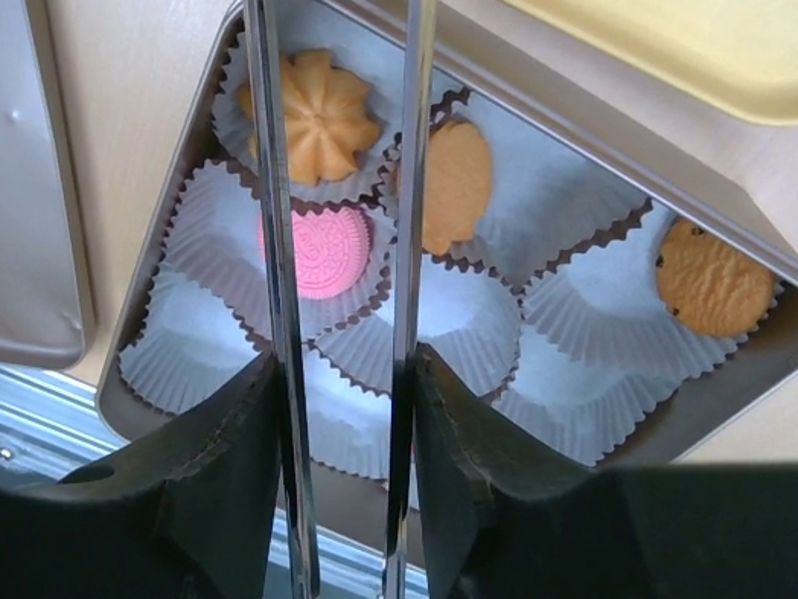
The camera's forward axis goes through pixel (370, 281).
Give me the signed offset of the tan cookie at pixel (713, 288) from the camera along each of the axes x right, y down, z forward, in cm.
(11.0, 0.2, 19.1)
